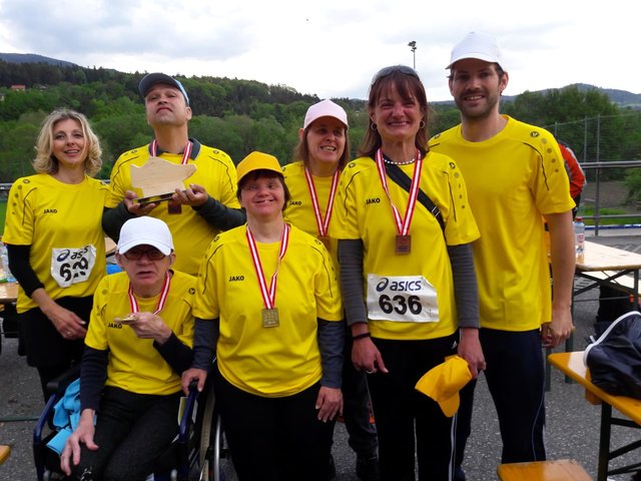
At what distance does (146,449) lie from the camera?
195 cm

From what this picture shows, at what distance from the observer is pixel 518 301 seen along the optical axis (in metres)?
2.03

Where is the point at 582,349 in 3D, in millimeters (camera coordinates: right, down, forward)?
(2241, 930, 4465)

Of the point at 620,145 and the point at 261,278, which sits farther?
the point at 620,145

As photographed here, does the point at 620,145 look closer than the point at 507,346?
No

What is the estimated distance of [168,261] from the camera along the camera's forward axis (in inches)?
88.0

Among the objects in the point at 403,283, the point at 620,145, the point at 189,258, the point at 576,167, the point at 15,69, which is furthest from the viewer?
the point at 15,69

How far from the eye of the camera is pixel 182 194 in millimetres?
2254

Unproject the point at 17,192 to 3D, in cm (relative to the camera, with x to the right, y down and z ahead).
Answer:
(-150, -23, 258)

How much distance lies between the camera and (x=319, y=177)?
101 inches

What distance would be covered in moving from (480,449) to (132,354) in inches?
80.4

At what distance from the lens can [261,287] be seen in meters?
1.93

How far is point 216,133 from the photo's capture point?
42.9 ft

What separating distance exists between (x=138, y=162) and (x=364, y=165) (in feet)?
3.90

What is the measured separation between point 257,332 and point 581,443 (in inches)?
88.4

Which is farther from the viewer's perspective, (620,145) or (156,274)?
(620,145)

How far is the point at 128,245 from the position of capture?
2098 millimetres

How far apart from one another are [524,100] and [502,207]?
2789 centimetres

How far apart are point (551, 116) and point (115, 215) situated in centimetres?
2819

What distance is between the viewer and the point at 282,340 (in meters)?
1.93

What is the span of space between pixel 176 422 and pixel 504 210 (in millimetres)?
1530

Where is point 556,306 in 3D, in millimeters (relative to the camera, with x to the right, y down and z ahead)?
(964, 268, 2133)

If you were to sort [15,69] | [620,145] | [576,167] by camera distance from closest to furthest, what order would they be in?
[576,167] < [620,145] < [15,69]
